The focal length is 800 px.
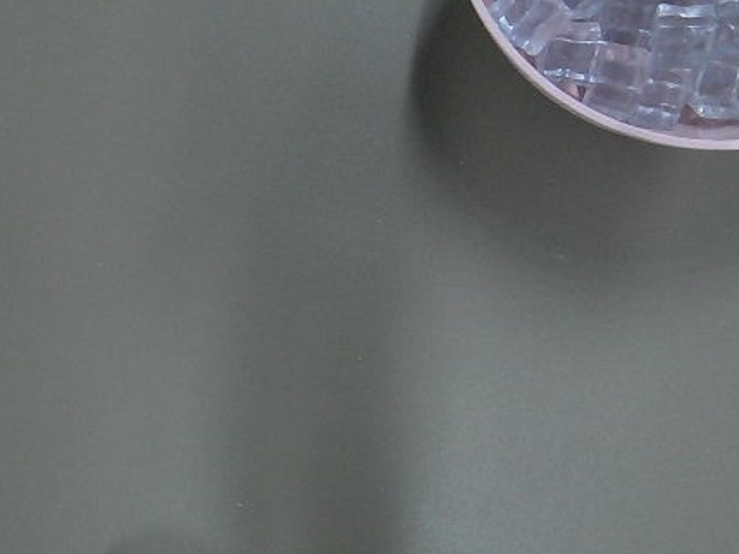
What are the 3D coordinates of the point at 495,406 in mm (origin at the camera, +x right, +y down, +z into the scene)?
(61, 63, 391)

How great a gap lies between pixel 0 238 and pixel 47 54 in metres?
0.098

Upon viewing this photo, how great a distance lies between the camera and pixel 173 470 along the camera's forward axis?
406 millimetres

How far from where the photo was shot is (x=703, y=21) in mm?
321

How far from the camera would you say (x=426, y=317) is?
0.392 meters

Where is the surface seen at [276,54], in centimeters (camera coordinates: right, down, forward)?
(-4.7, -11.2, 39.5)

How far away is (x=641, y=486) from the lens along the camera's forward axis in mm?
386

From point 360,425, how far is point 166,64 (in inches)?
8.14

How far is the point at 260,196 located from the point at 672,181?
0.200 meters

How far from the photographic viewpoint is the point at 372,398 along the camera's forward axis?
0.396m

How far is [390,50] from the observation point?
1.278ft

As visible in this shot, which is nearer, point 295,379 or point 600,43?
point 600,43

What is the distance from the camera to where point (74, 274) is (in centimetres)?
40.8

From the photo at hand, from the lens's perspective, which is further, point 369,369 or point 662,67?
point 369,369

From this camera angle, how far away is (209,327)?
402 mm

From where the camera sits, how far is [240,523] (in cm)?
40.4

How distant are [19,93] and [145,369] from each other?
15.7cm

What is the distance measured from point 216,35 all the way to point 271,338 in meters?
0.155

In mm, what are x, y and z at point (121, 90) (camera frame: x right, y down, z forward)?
(-127, -95, 402)

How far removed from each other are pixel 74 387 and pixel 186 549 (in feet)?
0.328

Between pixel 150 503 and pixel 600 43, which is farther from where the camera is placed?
pixel 150 503
